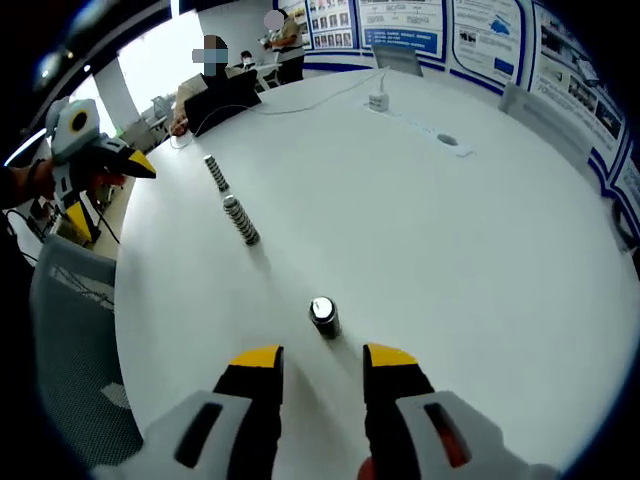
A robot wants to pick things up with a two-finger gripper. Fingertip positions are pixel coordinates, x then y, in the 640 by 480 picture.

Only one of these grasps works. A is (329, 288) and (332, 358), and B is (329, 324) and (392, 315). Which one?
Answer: A

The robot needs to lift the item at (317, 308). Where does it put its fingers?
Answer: [[300, 333], [352, 311]]

